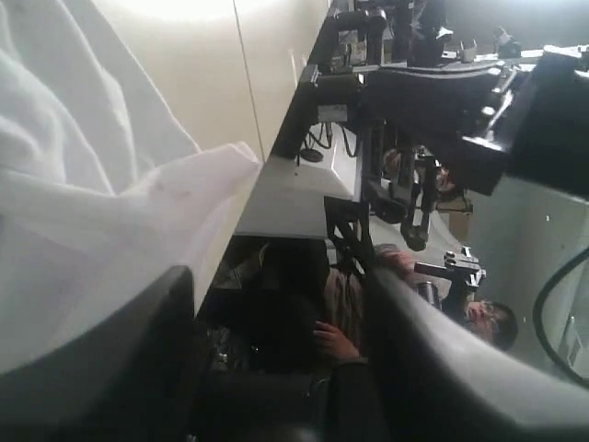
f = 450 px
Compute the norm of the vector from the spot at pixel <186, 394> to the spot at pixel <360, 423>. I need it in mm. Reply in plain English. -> The distance of the spot at pixel <186, 394> from the spot at pixel <360, 423> is about 131 millimetres.
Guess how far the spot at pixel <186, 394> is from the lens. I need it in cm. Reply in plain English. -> In this image, the depth of the spot at pixel <186, 394> is roughly 34.6 centimetres.
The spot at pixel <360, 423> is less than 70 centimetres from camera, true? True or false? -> true
